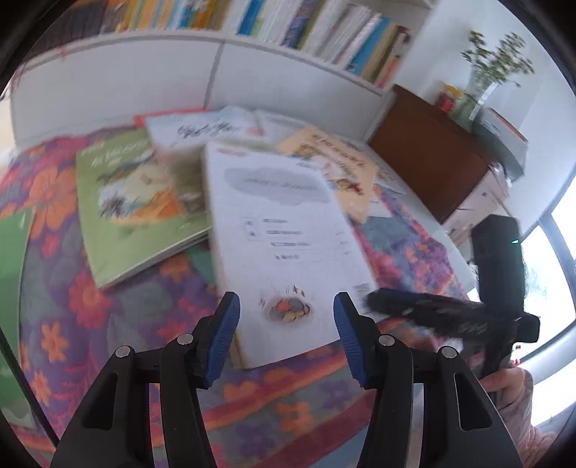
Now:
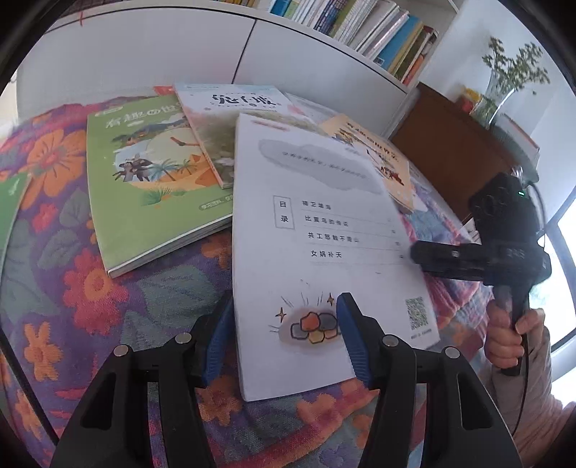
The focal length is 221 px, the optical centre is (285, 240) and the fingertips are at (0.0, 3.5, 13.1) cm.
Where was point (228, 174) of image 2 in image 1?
[189, 207]
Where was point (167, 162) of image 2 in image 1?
[137, 200]
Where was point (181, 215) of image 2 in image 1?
[146, 244]
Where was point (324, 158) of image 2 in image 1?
[278, 179]
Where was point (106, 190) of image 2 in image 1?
[94, 225]
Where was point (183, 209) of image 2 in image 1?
[148, 239]
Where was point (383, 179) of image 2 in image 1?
[336, 192]
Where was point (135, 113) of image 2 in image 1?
[114, 150]
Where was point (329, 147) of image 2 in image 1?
[283, 166]
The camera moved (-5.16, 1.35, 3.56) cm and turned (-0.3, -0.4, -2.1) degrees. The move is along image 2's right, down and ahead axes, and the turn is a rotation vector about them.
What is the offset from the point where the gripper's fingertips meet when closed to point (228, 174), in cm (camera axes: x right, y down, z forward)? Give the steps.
Match in image 1: (189, 207)
Lens distortion: too large to triangulate
Estimated depth ≈ 14.8 cm
Right of the camera ≈ -4.0 cm
Down from the camera ≈ -4.7 cm
From the fingertips = (right, down, depth) - fingertips = (-4.0, -4.7, 14.8) - (0.0, 3.5, 13.1) = (-4.0, -8.2, 1.7) cm
Would closing now pinch that exact spot? no
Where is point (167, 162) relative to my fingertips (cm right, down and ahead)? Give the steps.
Match in image 1: (137, 200)
Lens distortion: large, but it has little effect on this depth
Corrected for the turn = (137, 200) rotated by (0.3, 0.4, 2.1) degrees = (141, 194)
Parallax in y = 194 - 162 = 32 px
Pixels from centre = 194 - 240 = -46 px
Depth = (focal length · move down - pixels from centre · move ahead) / parallax = (221 · 1.35 - (-46) · 3.56) / 32 = (298.35 - (-163.76)) / 32 = 462.11 / 32 = 14.4 cm
Right of the camera ≈ -9.0 cm
Down from the camera ≈ -5.9 cm
From the fingertips = (right, down, depth) - fingertips = (-9.0, -5.9, 14.4) - (0.0, 3.5, 13.1) = (-9.0, -9.4, 1.3) cm
Would closing now pinch that exact spot? no
